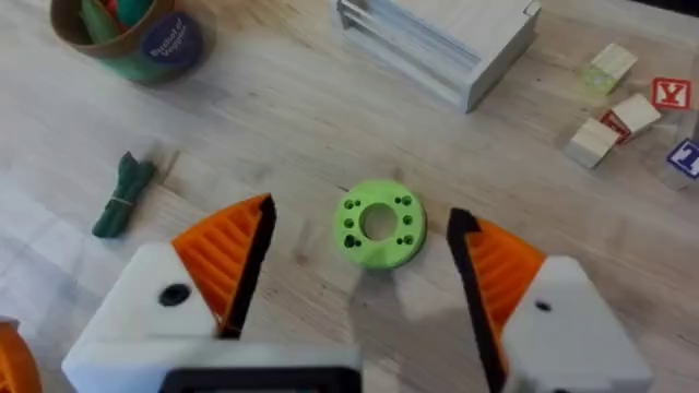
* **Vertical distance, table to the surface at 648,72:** 0 mm
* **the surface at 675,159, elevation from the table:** 31 mm
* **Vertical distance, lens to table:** 395 mm
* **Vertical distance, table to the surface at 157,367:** 308 mm
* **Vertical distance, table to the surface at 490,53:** 54 mm
